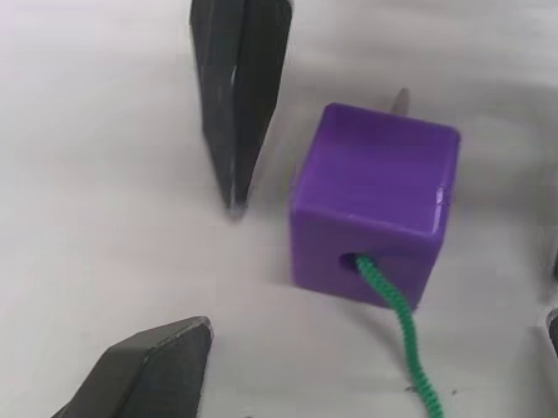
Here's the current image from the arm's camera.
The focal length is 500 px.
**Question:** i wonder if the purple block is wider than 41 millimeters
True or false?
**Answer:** False

